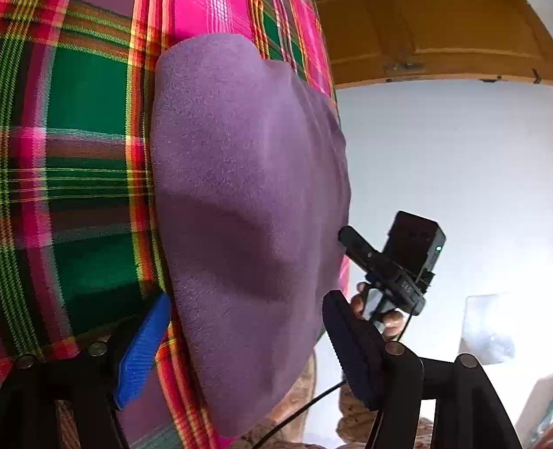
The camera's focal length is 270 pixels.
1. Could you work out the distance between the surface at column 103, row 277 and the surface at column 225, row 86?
Looks like 9.7 cm.
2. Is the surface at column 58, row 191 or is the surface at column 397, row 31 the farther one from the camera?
The surface at column 397, row 31 is the farther one.
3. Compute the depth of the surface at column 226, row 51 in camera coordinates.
10.8 cm.
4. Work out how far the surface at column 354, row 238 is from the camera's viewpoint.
It's roughly 25.8 cm from the lens.
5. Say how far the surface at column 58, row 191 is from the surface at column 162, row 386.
Just about 10.3 cm.
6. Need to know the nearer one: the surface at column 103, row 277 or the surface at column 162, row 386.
The surface at column 103, row 277 is closest.
